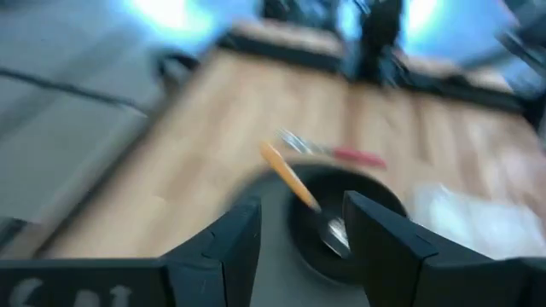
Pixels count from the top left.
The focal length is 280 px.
Can you see whether point (99, 222) or point (377, 144) is farther from the camera?
point (377, 144)

Report the depth value at point (402, 294). (Unit: centimetres)
6.5 cm

What's the depth to point (98, 216)? (Unit: centimetres)
37.2 cm

